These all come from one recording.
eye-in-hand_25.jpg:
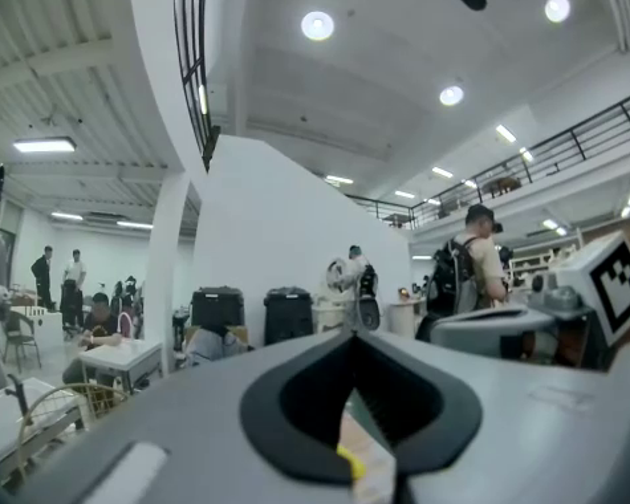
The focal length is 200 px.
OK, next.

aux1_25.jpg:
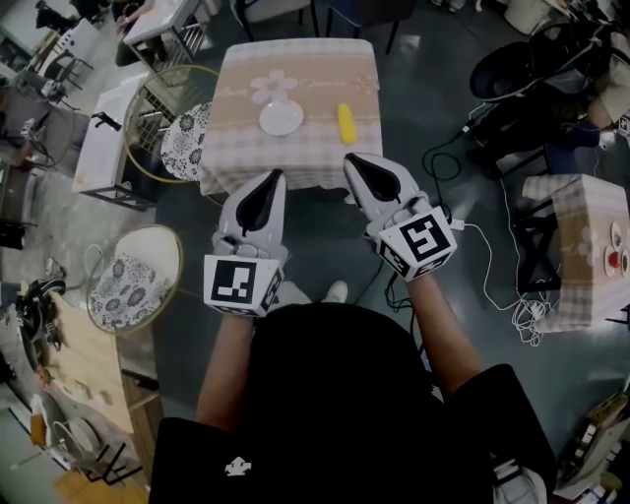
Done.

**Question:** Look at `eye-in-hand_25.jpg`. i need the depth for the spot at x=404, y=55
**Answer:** 2.95 meters

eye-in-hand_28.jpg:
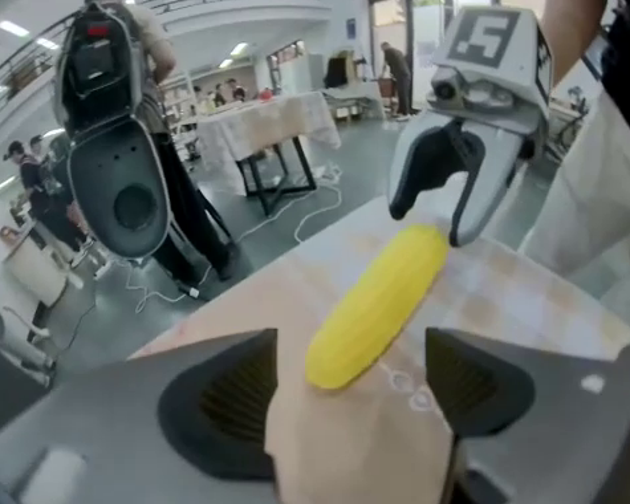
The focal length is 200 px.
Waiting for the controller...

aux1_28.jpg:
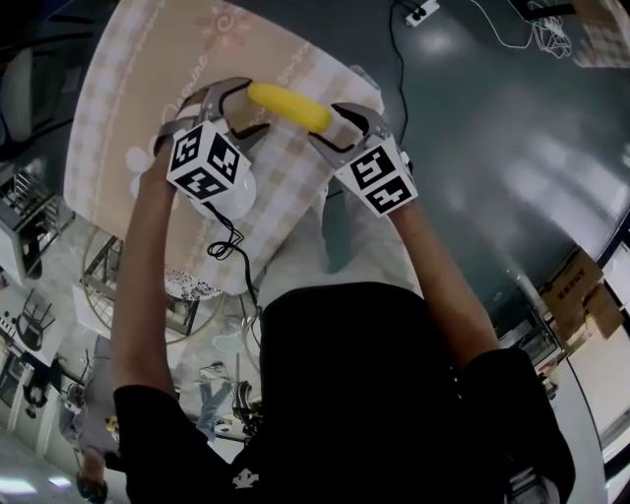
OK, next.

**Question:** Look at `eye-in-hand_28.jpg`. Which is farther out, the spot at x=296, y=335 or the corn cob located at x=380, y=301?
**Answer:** the spot at x=296, y=335

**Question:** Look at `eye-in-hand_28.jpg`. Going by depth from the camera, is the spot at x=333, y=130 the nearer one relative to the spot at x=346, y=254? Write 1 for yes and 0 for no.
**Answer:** 0

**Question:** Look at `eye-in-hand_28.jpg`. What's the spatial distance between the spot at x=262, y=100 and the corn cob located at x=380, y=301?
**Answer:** 1.42 meters

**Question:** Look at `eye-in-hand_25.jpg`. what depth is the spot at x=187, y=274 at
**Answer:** 4.89 meters

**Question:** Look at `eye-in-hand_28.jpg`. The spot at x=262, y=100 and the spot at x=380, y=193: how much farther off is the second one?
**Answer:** 0.36 meters

